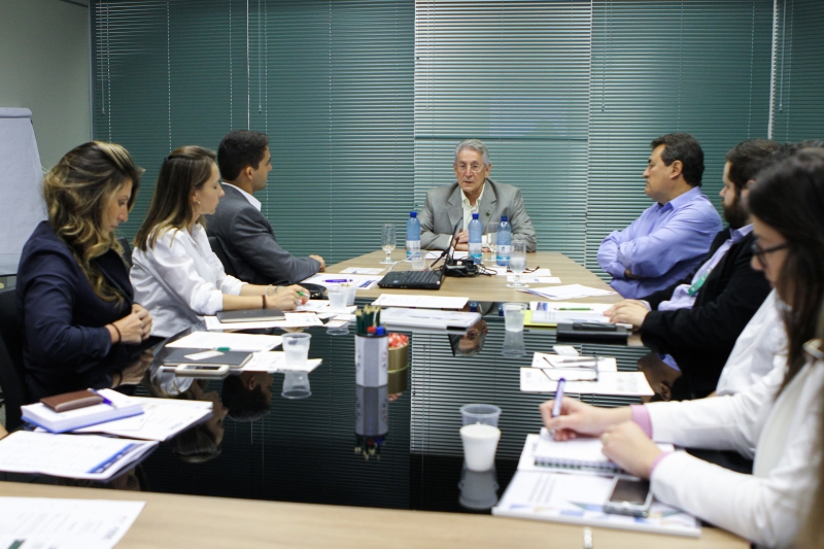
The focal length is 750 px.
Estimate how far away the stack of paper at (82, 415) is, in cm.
136.7
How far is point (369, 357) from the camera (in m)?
1.626
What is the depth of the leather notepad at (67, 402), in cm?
139.9
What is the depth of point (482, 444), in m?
1.192
